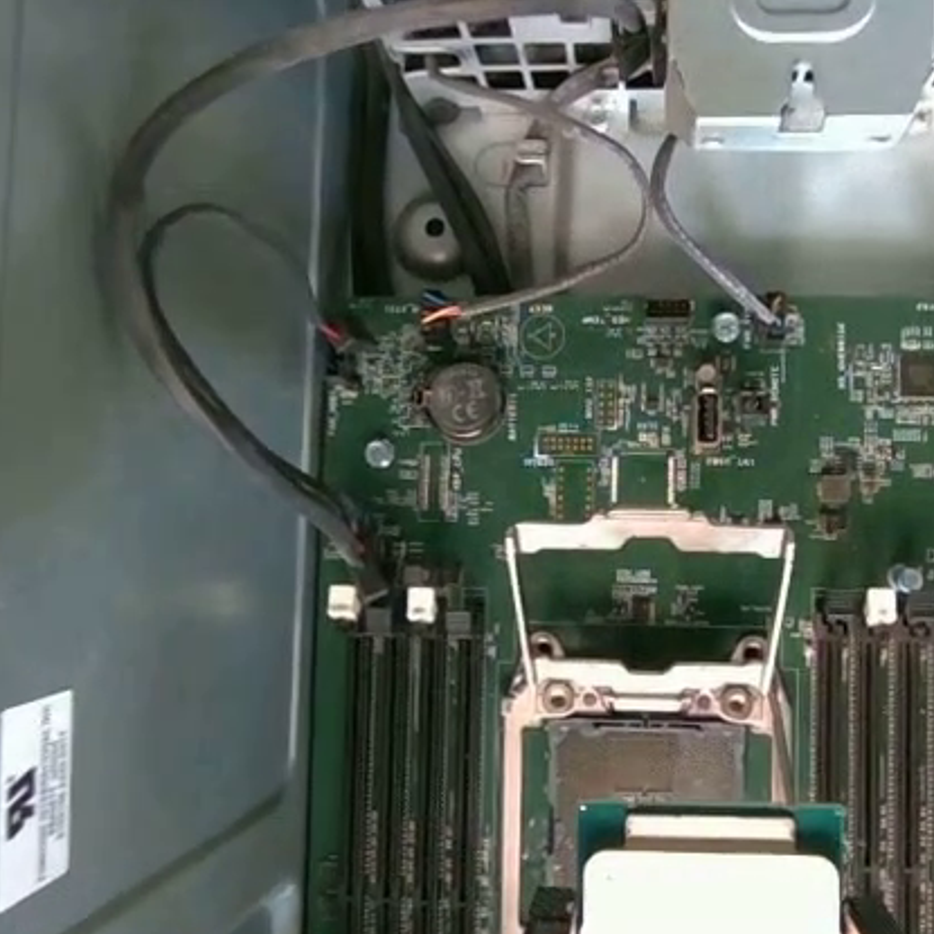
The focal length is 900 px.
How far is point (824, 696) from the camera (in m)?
0.23
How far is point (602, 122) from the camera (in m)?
0.26
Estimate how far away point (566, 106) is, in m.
0.26
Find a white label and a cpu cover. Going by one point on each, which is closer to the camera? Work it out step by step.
White label: pixel (46, 797), depth ~ 13.9 cm
Cpu cover: pixel (649, 599), depth ~ 23.9 cm
Comparison: 13.9 < 23.9
Closer to the camera: white label
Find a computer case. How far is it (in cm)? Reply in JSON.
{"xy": [97, 397], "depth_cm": 15.1}
